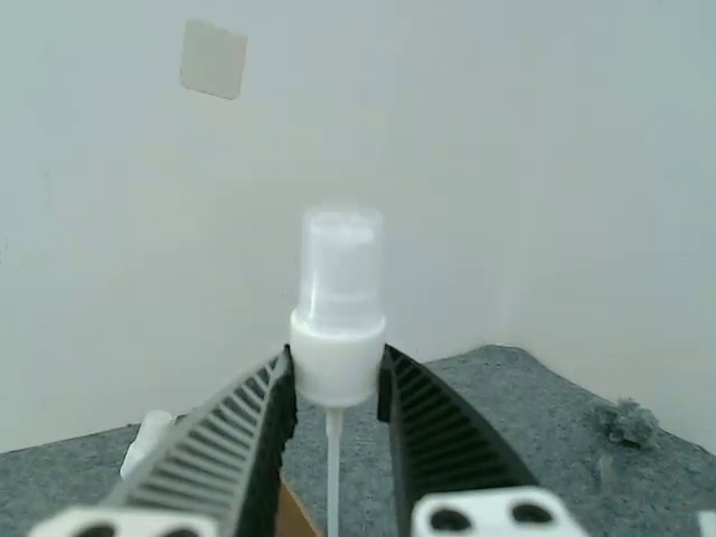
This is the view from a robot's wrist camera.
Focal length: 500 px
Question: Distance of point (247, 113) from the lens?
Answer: 49.9 cm

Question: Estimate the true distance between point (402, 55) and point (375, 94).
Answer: 5.6 cm

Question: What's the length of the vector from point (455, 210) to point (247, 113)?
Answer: 33.7 cm

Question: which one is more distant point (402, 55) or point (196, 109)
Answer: point (402, 55)

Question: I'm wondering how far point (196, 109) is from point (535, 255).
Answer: 56.3 cm

